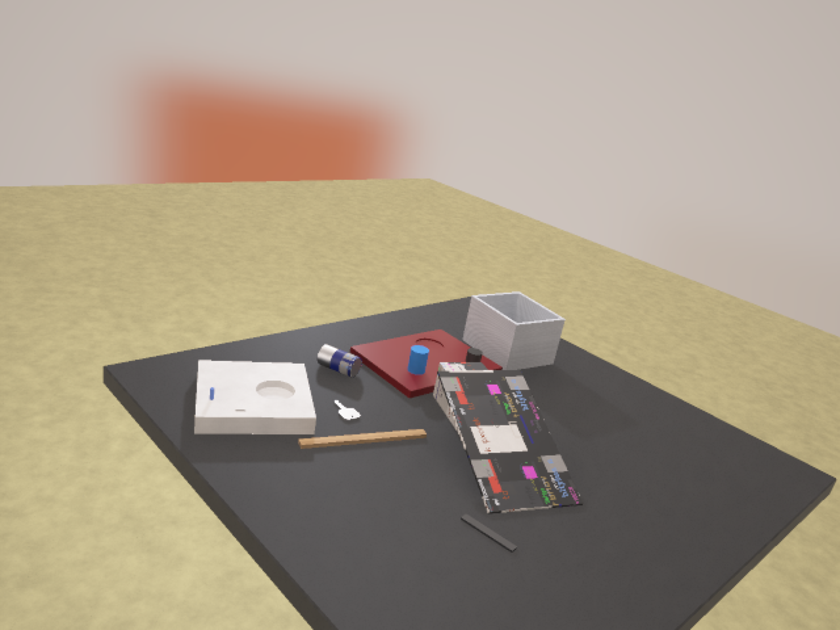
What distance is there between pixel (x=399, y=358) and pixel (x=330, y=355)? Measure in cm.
12.2cm.

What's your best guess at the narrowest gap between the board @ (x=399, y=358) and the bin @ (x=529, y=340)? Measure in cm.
1.3cm.

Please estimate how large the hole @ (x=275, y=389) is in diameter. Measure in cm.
5.3cm.

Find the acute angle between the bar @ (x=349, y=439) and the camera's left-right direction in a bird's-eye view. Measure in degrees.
23°.

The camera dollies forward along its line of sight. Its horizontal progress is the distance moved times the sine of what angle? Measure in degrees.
68°.

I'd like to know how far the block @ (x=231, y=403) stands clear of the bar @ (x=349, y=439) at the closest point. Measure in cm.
1.6cm.

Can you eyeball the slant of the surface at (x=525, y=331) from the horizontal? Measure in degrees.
89°.

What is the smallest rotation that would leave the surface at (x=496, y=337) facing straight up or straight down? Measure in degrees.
90°.

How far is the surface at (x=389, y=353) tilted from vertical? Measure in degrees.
90°.

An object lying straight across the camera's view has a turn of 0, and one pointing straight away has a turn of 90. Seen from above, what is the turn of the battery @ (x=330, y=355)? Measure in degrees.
27°.

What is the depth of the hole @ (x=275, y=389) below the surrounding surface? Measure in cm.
1.1cm.

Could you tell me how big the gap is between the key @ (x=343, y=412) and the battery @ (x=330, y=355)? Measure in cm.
7.0cm.

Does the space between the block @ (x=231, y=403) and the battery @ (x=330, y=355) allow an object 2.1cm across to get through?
Yes.

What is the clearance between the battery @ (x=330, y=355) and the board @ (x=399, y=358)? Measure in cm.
2.4cm.

